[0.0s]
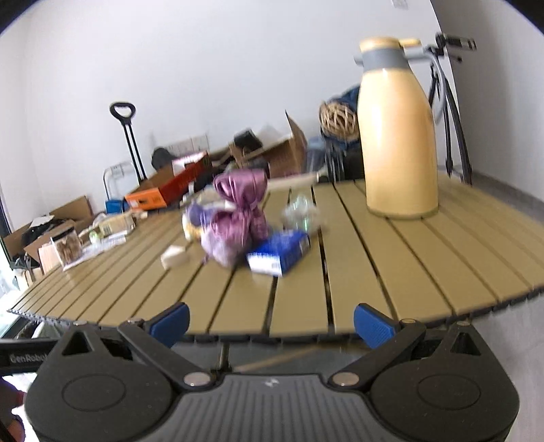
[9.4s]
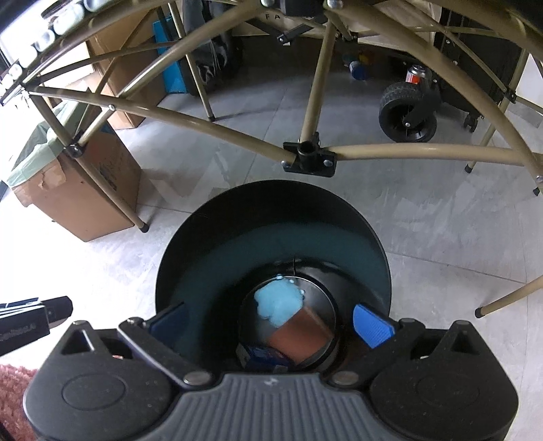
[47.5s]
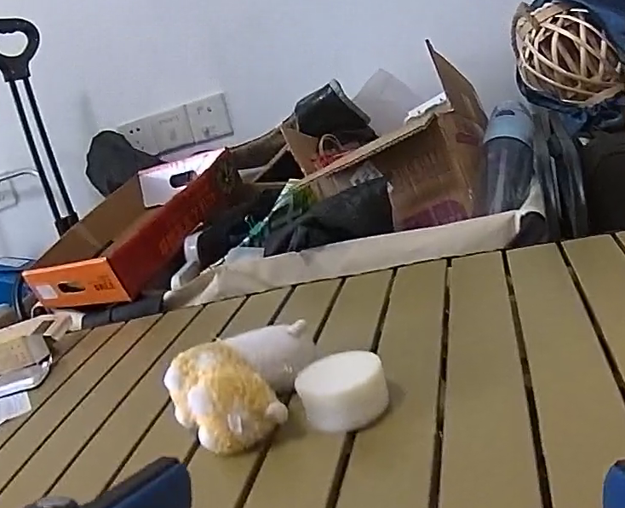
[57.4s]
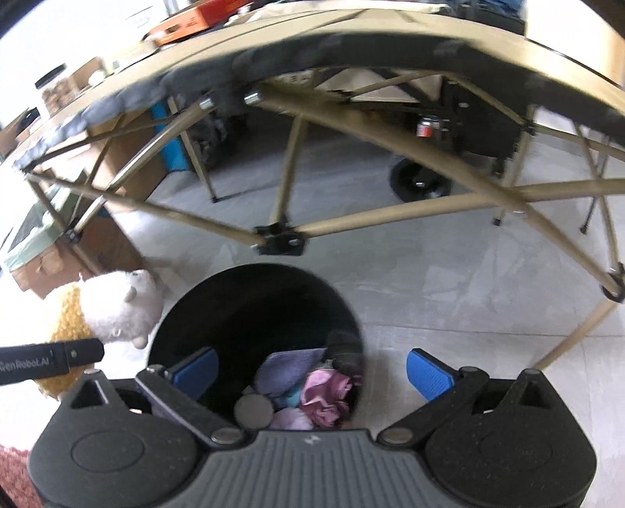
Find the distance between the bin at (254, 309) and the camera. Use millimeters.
363 mm
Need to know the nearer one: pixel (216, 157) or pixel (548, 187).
pixel (548, 187)
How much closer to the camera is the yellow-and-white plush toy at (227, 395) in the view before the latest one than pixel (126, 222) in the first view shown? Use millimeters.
306 mm
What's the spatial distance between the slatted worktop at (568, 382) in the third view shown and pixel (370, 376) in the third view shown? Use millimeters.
134 mm
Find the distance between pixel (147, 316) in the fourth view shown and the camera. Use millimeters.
184 mm
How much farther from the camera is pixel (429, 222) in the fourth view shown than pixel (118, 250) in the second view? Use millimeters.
109 mm
